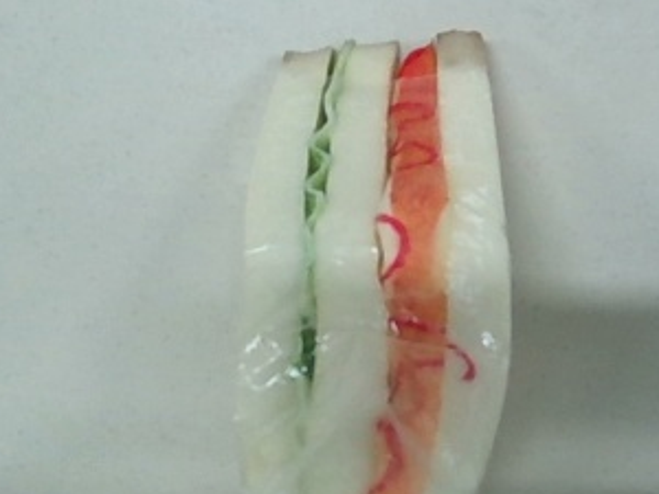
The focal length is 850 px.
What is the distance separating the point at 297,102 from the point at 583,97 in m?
0.068

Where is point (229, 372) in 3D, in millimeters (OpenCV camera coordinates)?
(-25, 31, 218)

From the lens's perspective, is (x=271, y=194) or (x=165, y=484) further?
(x=165, y=484)

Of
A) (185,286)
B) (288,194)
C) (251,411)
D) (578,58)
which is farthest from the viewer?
(185,286)

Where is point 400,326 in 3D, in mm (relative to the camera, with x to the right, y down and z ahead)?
(12, 13, 144)

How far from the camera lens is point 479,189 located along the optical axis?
6.32 inches

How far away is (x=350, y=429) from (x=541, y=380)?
0.286 ft

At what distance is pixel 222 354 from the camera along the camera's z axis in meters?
0.218

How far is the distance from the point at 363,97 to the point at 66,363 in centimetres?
10.4

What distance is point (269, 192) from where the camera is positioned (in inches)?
6.53

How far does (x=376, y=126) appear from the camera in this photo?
176 mm

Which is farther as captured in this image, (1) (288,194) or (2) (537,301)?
(2) (537,301)

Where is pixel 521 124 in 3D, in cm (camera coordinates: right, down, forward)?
(4.6, -2.9, 20.0)

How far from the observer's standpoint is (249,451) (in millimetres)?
136

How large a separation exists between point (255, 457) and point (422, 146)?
0.231 feet

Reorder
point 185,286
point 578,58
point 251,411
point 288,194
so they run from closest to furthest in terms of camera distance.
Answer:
1. point 251,411
2. point 288,194
3. point 578,58
4. point 185,286

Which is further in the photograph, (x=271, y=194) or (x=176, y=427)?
(x=176, y=427)

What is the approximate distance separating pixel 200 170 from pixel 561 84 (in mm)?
89

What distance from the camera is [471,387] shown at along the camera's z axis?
5.51 inches

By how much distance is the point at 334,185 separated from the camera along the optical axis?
0.540 feet

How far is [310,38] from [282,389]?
9.8cm

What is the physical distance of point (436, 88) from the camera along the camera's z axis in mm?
183

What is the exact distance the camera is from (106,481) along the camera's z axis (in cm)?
22.6
